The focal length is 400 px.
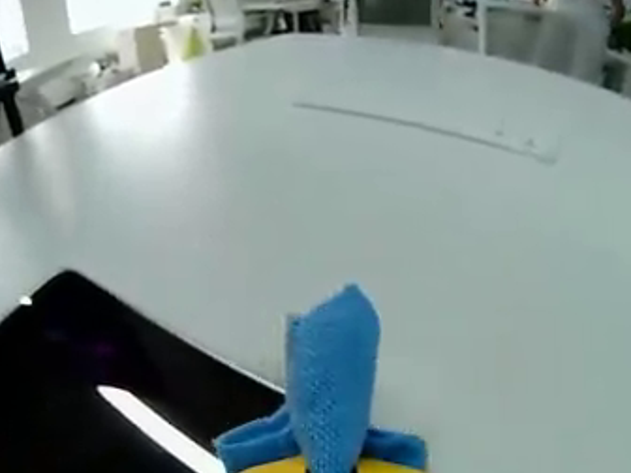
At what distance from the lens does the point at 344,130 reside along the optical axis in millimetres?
383

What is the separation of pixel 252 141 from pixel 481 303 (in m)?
0.261

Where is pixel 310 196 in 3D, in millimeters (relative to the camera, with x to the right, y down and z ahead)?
(-3, -28, 278)

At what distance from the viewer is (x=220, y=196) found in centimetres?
28.5

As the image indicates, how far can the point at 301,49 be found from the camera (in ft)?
2.673

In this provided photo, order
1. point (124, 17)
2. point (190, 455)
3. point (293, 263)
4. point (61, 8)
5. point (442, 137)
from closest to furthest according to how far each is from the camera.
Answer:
1. point (190, 455)
2. point (293, 263)
3. point (442, 137)
4. point (61, 8)
5. point (124, 17)

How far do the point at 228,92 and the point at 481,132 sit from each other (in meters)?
0.345

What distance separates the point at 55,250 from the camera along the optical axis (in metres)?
0.246

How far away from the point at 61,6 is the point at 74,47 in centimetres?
57.6

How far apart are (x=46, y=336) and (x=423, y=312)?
0.200 m

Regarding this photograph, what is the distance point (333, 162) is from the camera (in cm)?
32.3

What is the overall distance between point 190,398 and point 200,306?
0.191 ft

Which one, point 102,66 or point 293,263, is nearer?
point 293,263

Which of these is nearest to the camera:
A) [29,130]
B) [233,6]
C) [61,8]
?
[29,130]

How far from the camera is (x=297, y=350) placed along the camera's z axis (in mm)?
122

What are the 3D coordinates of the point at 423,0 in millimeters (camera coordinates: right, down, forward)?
(555, -1247, 1762)

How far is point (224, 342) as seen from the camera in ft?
0.575

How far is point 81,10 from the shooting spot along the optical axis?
138.22 inches

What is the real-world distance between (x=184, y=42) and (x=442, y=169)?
3.975 metres

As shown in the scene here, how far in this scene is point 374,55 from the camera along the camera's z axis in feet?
2.381

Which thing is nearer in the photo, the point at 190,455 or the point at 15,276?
the point at 190,455

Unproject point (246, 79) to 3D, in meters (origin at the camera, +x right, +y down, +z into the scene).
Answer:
(-0.107, -0.251, 0.591)

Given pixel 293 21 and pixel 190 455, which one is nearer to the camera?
pixel 190 455
